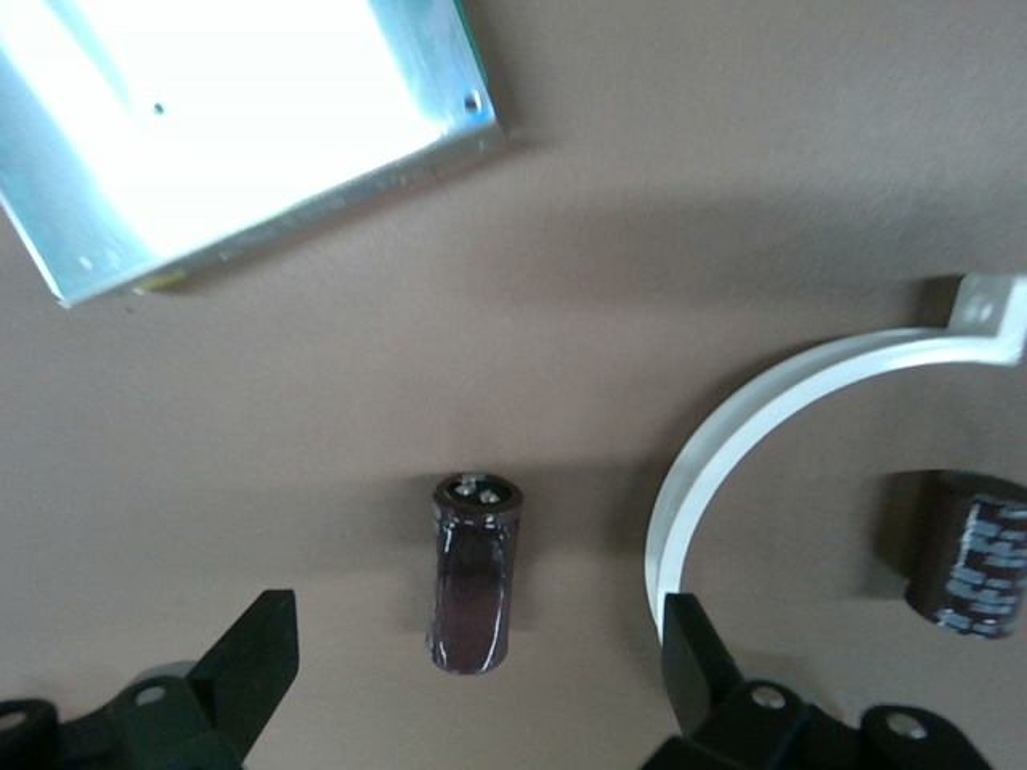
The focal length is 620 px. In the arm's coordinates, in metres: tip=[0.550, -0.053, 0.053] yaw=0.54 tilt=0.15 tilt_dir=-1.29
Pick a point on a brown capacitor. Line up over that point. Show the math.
Brown capacitor: at (475, 573)
Spot straight below the gripper: (490, 560)
Gap right in the image ≈ -0.005 m
Gap up in the image ≈ -0.005 m
Image right, in the arm's axes = (cos(yaw), sin(yaw)) = (cos(0.54), sin(0.54)) = (0.858, 0.514)
Image up, in the arm's axes = (-sin(yaw), cos(yaw)) = (-0.514, 0.858)
Move = gap right × image right + gap up × image up = -0.005 × (0.858, 0.514) + (-0.005) × (-0.514, 0.858) = (-0.002, -0.007) m
New position = tip + move = (0.550, -0.053) + (-0.002, -0.007) = (0.548, -0.060) m
Distance to move = √((-0.002)² + (-0.007)²) = 0.007 m
Lined up before the move (within 0.02 m)? 0.007 < 0.02, so yes
